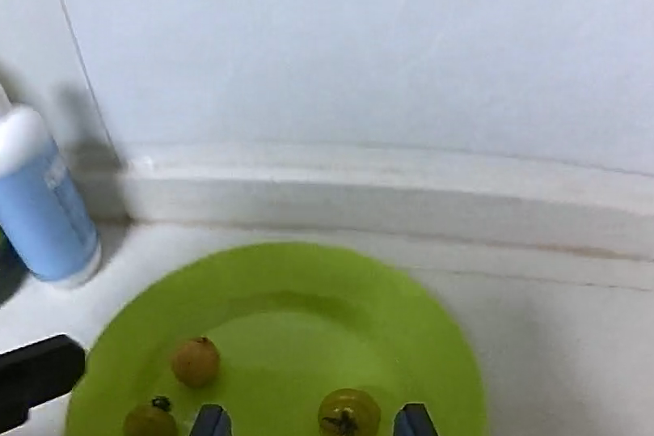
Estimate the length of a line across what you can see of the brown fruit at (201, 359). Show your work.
Physical size ≈ 2.7 cm
Opposite edges: (175, 377), (217, 349)
Size in pixels = √((217 − 175)² + (377 − 349)²) = 50 px
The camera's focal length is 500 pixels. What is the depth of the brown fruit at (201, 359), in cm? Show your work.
Distance from the camera = focal length × physical size / size in pixels = 500 × 2.7 / 50 = 27.0 cm
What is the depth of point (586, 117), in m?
0.254
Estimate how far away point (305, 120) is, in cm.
30.1
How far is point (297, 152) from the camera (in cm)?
31.8
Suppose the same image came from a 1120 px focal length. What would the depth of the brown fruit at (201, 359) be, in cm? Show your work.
Distance from the camera = focal length × physical size / size in pixels = 1120 × 2.7 / 50 = 60.5 cm
